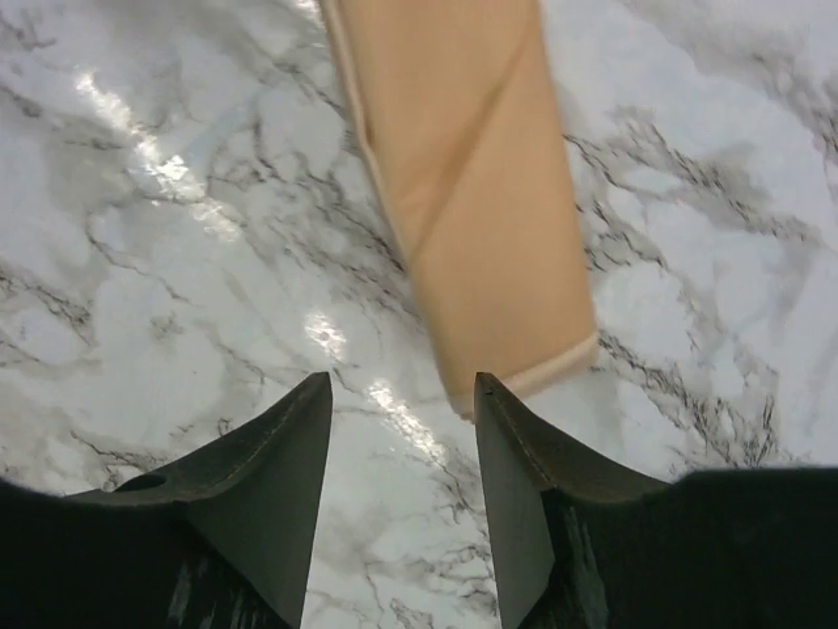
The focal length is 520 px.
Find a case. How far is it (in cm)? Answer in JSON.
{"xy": [478, 197], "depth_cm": 21.2}
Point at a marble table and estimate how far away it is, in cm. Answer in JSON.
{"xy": [170, 262], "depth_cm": 24.9}
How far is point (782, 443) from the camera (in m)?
0.292
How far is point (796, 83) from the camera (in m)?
0.239
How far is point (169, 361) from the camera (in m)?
0.263
